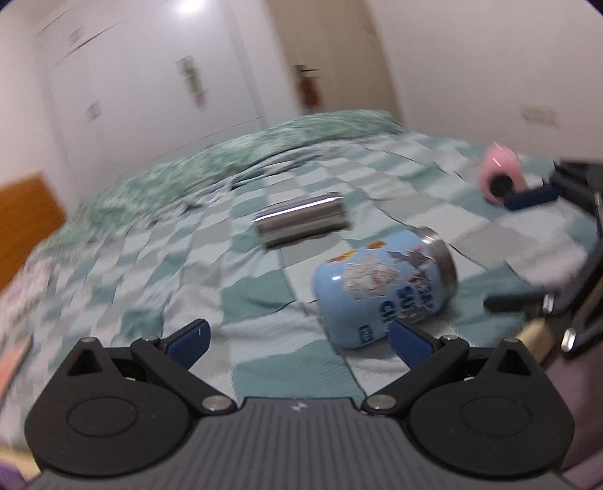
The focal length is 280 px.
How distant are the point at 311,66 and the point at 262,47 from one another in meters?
0.44

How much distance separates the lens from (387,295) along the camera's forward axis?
20.7 cm

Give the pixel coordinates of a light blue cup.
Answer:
(381, 287)

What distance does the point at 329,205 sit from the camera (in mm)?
454

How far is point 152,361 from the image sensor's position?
7.6 cm

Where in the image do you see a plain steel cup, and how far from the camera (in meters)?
[302, 221], 0.460 meters

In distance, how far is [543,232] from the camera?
0.895 feet

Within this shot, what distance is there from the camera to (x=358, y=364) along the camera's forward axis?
0.711ft

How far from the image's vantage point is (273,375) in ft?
0.76

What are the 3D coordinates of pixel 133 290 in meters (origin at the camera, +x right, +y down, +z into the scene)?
(-0.338, 0.079, 0.498)

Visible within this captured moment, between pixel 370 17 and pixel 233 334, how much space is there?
9.033 feet

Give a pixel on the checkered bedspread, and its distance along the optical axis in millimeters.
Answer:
[241,302], 354 millimeters

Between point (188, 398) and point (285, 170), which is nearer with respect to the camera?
point (188, 398)

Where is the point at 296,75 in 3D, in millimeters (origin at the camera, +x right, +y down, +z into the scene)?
(-34, -1411, 1951)

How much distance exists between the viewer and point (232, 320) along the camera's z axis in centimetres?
32.3

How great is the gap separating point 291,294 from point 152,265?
0.41 m

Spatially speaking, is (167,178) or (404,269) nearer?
(404,269)

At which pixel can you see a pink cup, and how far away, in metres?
(501, 175), 0.346 metres

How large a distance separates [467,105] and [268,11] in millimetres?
1703

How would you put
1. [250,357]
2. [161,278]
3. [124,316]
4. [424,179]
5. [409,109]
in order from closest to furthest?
[250,357]
[124,316]
[161,278]
[424,179]
[409,109]

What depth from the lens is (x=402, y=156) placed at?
729 mm

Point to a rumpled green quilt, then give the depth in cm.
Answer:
(234, 158), 102.9 cm
